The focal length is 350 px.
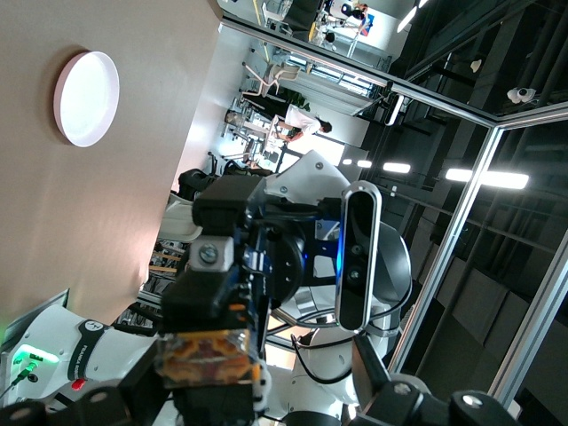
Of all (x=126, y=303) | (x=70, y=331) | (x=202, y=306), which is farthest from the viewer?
(x=126, y=303)

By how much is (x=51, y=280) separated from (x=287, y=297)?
73.2 centimetres

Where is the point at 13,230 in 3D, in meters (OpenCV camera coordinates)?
(-0.470, 0.023, 0.587)

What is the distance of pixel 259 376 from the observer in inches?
4.00

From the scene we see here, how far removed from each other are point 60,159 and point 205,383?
0.69 meters

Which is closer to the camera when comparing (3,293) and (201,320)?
(201,320)

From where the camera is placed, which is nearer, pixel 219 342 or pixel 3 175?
pixel 219 342

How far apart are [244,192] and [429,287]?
1414mm

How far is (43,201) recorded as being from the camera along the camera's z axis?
63.8 centimetres

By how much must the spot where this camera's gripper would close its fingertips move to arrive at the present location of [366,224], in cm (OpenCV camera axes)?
(6.4, -5.7, 6.8)

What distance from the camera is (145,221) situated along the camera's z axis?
119.6cm

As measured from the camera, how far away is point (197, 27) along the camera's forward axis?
105.6 cm

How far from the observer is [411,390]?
0.10 metres

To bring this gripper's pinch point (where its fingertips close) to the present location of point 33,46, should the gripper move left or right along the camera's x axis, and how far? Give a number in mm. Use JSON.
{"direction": "left", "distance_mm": 361}

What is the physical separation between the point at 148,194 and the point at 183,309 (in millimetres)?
1133

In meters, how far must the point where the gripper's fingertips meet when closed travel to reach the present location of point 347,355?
0.46

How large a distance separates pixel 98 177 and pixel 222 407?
0.83 meters

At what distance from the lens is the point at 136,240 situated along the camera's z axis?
116.7 centimetres

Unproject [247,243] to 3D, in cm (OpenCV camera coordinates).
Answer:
(-1.5, 1.0, 13.2)

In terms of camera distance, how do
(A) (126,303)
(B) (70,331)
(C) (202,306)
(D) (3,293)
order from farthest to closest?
(A) (126,303) > (B) (70,331) > (D) (3,293) > (C) (202,306)

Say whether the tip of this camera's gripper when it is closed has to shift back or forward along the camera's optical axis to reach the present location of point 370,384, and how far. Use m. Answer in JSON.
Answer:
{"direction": "back", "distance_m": 0.048}

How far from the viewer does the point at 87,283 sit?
921 mm

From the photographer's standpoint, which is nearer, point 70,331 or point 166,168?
point 70,331

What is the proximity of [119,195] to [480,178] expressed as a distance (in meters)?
1.26

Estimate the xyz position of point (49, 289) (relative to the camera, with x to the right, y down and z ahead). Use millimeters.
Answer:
(-523, 161, 751)

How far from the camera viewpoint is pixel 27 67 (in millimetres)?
505

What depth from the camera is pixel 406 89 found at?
1.20m
